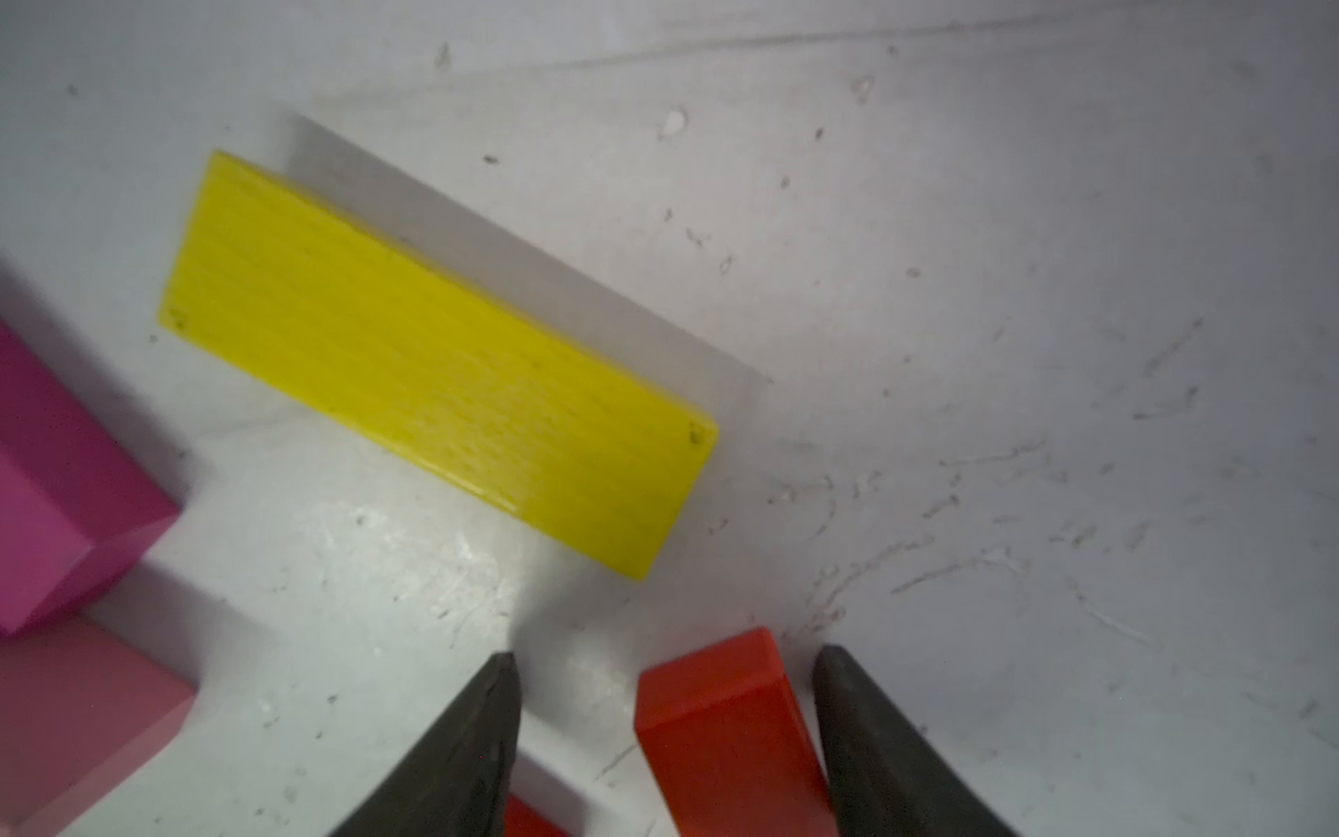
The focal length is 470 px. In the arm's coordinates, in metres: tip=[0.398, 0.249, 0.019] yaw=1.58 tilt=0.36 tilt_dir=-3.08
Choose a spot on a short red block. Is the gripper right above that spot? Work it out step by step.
Short red block: pixel (724, 723)
Spot straight below the gripper: (664, 678)
Gap right in the image ≈ 0.011 m
Gap up in the image ≈ -0.002 m
Image right, in the arm's axes = (cos(yaw), sin(yaw)) = (cos(1.58), sin(1.58)) = (-0.009, 1.000)
Image up, in the arm's axes = (-sin(yaw), cos(yaw)) = (-1.000, -0.009)
Move = gap right × image right + gap up × image up = 0.011 × (-0.009, 1.000) + (-0.002) × (-1.000, -0.009) = (0.002, 0.011) m
New position = tip + move = (0.398, 0.249) + (0.002, 0.011) = (0.400, 0.260) m
Length of the move = √(0.002² + 0.011²) = 0.011 m
Lined up (within 0.02 m)? 0.011 < 0.02, so yes
